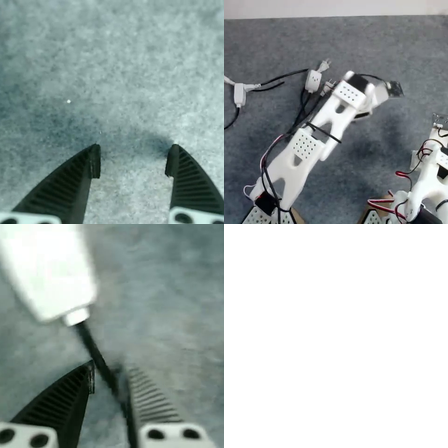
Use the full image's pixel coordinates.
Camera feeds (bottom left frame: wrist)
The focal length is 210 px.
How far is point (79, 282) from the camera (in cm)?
9.7
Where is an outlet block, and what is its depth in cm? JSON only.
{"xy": [43, 275], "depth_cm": 9.6}
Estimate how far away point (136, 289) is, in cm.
9.6
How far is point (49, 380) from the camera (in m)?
0.118
